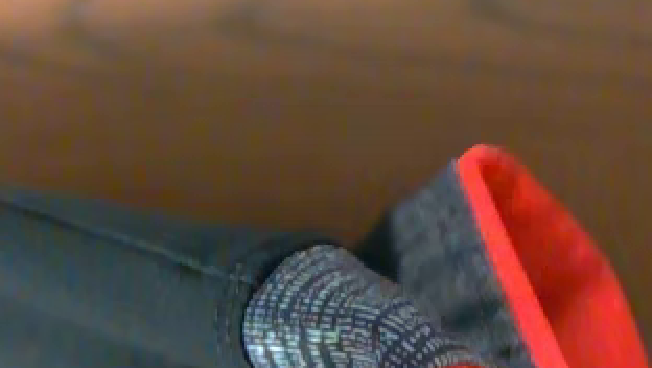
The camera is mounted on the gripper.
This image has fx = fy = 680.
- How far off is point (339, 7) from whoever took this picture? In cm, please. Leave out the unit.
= 36.7
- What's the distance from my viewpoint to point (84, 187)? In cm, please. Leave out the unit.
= 40.6
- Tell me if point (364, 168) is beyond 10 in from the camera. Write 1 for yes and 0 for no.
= 1
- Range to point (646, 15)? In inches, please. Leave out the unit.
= 12.4
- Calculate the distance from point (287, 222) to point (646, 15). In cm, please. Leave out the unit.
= 20.9
